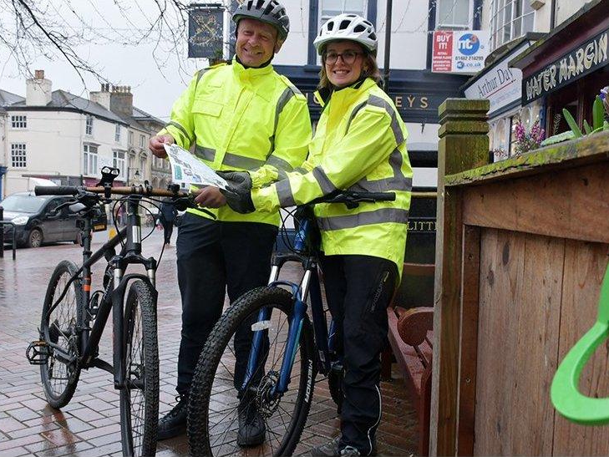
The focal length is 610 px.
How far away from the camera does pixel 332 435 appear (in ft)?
10.3

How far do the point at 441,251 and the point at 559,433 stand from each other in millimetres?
813

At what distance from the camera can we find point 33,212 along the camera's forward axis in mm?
18085

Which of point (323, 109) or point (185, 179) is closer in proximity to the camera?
point (185, 179)

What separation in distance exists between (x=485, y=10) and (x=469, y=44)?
1.61 metres

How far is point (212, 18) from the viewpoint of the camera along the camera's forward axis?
22.2 feet

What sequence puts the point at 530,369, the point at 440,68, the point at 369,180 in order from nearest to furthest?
the point at 530,369, the point at 369,180, the point at 440,68

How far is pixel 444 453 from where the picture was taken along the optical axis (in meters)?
2.04

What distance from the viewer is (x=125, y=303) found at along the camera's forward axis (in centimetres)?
276

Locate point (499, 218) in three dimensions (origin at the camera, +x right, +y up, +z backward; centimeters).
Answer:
(53, 3, -165)

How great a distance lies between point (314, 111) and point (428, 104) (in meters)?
2.66

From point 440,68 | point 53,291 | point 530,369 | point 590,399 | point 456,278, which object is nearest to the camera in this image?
point 590,399

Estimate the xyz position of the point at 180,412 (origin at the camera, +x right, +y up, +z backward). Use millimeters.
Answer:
(-627, -928, -3107)

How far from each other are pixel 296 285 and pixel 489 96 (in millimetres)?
9681

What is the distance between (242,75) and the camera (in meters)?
3.10

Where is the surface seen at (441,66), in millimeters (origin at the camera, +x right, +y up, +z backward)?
(2840, 3359, -12499)

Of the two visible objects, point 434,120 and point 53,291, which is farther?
point 434,120

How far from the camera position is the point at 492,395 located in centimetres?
177

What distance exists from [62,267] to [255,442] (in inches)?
66.8

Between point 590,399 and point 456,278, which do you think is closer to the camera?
point 590,399

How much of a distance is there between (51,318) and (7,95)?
48957 mm

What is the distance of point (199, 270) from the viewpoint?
3.10 meters

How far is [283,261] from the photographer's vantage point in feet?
8.93
